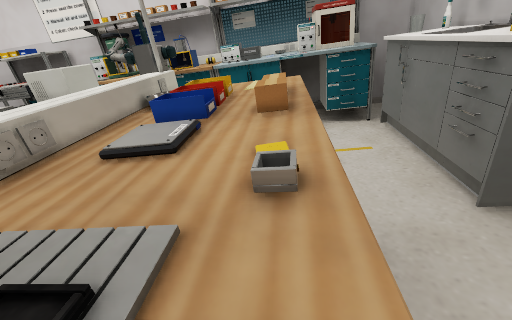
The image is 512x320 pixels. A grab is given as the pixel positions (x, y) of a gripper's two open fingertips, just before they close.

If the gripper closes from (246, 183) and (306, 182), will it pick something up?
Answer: Yes

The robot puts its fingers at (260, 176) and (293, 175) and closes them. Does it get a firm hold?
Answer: No

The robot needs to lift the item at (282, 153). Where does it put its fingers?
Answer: [[249, 177], [304, 174]]

